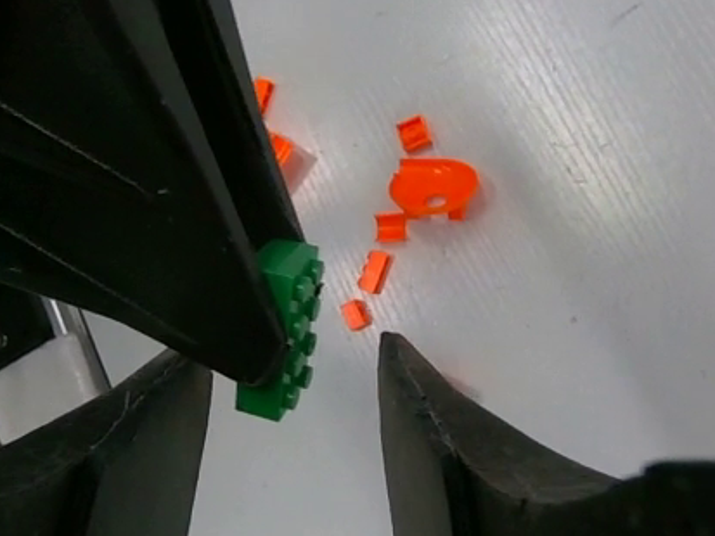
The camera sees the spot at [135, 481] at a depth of 0.091m.
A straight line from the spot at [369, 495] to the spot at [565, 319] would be 0.147m long.
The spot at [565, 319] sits 0.360m from the camera.
